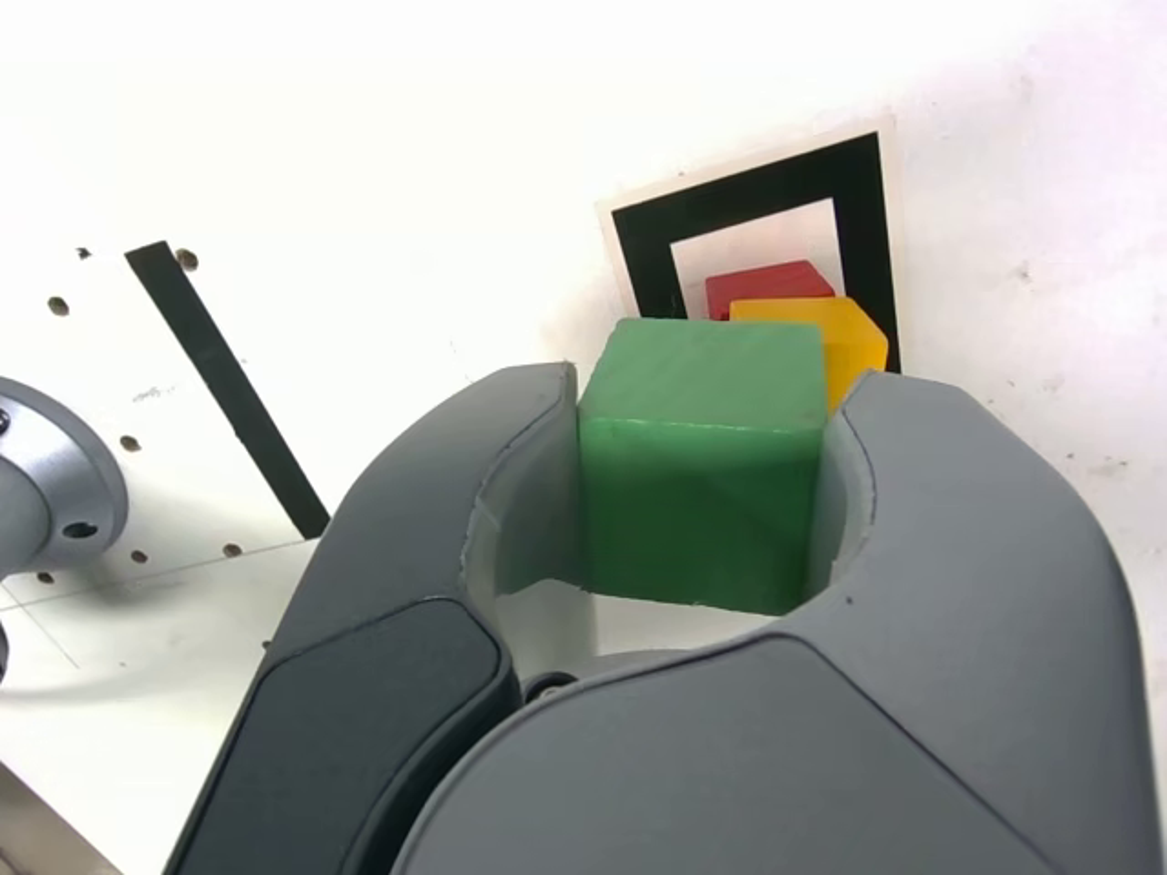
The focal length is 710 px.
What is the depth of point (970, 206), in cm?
26.1
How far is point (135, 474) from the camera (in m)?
0.337
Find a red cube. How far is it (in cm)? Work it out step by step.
Pixel: (766, 287)
Edges: (707, 299), (823, 278)
Apparent size = √((823 − 707)² + (299 − 278)²) = 118 px
Actual size ≈ 4.3 cm
Depth = focal length × actual size ÷ apparent size = 710 × 4.3 ÷ 118 = 25.9 cm
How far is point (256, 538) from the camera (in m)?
0.353
